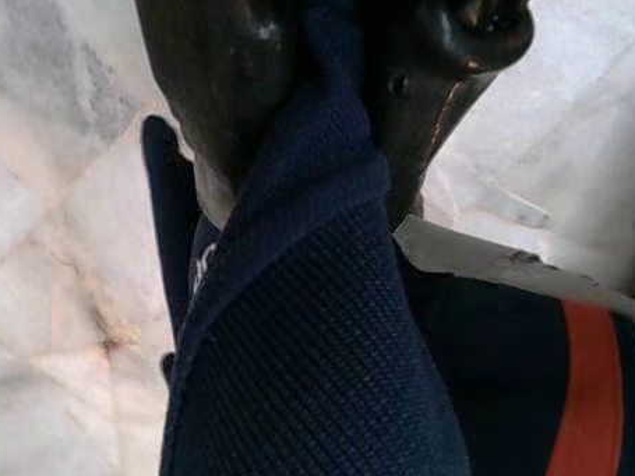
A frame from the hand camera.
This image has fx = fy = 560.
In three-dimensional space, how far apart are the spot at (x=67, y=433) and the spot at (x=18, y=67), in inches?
The distance is about 24.0 inches.
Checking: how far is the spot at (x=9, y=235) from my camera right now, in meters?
Somewhere near 0.792 meters.
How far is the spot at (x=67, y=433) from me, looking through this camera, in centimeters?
The spot at (x=67, y=433) sits about 93.3 centimeters away.
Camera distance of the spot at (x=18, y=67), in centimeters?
Maybe 71.4 centimeters.
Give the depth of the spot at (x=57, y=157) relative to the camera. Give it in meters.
Estimated at 0.773 meters.
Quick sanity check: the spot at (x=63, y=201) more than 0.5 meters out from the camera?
Yes.
